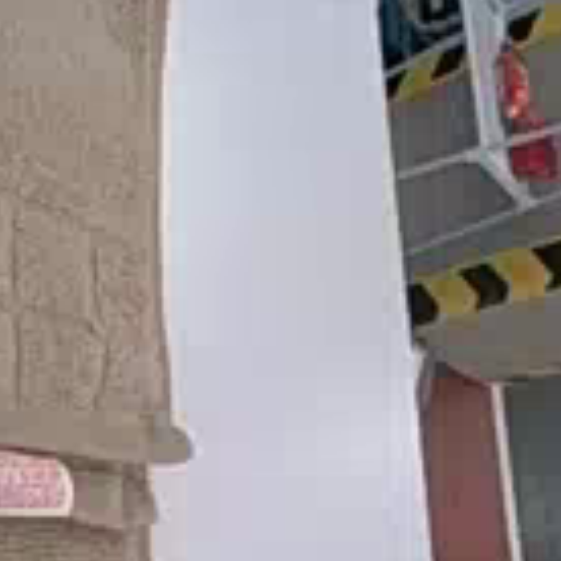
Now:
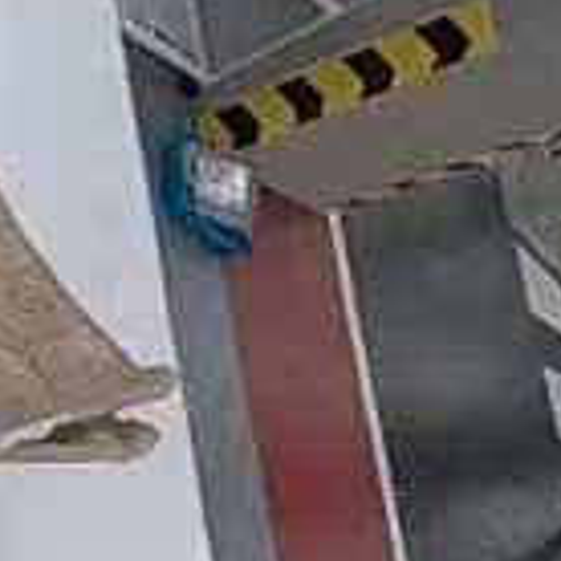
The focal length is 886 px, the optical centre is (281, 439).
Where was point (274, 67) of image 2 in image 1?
[460, 252]
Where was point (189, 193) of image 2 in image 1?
hidden
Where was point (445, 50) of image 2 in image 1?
out of view
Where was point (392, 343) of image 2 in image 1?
[544, 515]
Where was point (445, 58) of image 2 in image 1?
out of view
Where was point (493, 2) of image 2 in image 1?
out of view
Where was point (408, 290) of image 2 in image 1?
out of view
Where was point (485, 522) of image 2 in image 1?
out of view
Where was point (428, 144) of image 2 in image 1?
out of view
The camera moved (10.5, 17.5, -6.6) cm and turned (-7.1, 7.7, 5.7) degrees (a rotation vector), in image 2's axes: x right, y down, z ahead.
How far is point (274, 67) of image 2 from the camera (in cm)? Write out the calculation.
Match in image 1: (460, 252)
Lens distortion: small
With the camera's turn undone = (460, 252) rotated by (7.1, -7.7, -5.7) degrees = (318, 126)
Shift in y = 126 - 67 = 59 px
Pixels from centre = 126 - 439 = -313 px
Depth = (focal length * move down - pixels from centre * move ahead) / shift = (886 * 17.5 - (-313) * (-6.6)) / 59 = (15505 - 2065.8) / 59 = 13439.2 / 59 = 227.8 cm
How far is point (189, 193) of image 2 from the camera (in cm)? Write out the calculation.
Match in image 1: hidden, so can't triangulate
Depth ~ 213.7 cm
